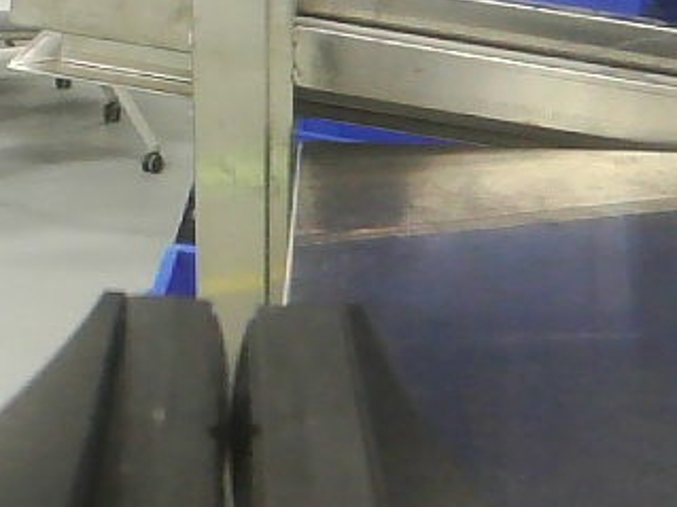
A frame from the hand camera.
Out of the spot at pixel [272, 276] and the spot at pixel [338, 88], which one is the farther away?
the spot at pixel [338, 88]

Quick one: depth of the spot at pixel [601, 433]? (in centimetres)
38.6cm

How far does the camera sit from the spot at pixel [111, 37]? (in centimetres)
73.2cm

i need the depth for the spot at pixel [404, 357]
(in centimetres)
42.2cm

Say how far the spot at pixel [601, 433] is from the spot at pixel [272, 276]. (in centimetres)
25.3cm

